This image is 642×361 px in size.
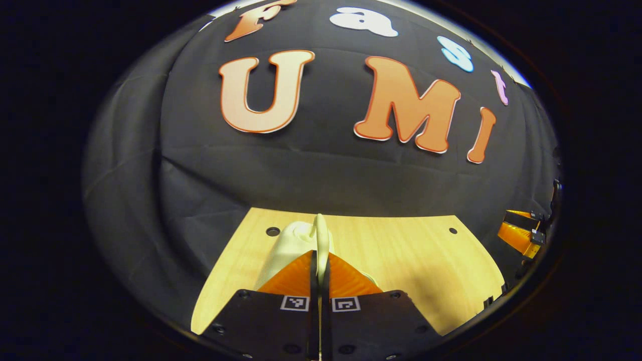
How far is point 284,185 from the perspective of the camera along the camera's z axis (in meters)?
0.62

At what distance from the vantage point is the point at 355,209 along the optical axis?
0.70 meters

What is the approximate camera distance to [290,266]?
0.11 m

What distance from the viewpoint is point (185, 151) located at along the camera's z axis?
1.668 ft

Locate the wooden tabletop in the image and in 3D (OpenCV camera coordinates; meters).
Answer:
(411, 255), at (0.355, 0.321, 0.498)

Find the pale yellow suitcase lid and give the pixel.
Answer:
[288, 245]

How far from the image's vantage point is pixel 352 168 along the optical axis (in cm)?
56.8

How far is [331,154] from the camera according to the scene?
534 millimetres

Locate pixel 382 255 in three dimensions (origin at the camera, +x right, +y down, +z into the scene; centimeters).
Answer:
(23.2, 30.6, 51.8)

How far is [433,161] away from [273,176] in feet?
2.12

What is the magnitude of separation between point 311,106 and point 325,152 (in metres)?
0.18

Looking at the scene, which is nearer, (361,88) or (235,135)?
(361,88)

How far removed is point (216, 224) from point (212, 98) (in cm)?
67.2

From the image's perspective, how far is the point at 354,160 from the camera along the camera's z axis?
1.797 feet

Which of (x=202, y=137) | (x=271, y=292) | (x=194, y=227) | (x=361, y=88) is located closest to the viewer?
(x=271, y=292)

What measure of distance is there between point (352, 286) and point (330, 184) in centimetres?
53.7

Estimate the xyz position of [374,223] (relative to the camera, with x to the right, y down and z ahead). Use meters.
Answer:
(0.246, 0.209, 0.688)

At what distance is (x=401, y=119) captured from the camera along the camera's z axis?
443 mm

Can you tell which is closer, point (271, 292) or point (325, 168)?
point (271, 292)
